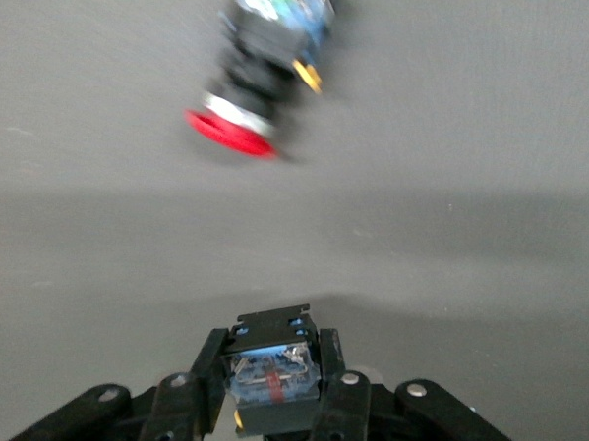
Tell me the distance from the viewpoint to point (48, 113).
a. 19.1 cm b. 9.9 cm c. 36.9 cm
a
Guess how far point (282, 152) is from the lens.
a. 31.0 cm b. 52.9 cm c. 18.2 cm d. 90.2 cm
c
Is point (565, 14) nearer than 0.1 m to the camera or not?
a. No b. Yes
a
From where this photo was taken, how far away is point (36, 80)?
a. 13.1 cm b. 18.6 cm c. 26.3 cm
b
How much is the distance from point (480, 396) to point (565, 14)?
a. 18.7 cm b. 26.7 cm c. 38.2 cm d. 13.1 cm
a
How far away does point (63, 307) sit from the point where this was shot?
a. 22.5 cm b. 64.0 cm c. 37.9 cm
a
